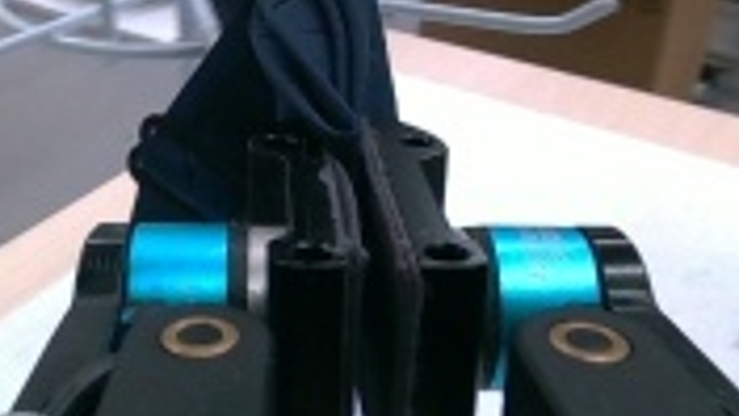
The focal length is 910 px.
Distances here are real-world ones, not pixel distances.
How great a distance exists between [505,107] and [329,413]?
1.841 ft

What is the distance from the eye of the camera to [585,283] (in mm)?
86

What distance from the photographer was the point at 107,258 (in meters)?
0.086

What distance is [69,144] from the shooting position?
1.853 m

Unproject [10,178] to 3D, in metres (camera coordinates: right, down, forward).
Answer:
(-0.707, -0.057, 1.722)

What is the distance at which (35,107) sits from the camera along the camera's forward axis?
77.74 inches

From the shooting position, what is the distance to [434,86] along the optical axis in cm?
65.5

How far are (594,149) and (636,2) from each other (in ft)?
4.021

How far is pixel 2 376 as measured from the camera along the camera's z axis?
1.269 ft

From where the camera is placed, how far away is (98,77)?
6.991 feet

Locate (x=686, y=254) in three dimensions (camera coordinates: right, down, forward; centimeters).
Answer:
(16.2, 2.3, 49.9)

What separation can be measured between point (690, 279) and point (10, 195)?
1463 millimetres

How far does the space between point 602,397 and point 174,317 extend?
0.033m

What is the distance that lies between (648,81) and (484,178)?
132.7 centimetres

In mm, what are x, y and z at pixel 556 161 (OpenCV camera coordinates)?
(111, -29, 573)

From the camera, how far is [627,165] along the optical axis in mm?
574

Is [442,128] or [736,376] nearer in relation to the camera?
[736,376]

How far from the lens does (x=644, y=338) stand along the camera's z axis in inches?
2.96

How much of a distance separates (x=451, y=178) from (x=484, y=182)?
1.9 cm
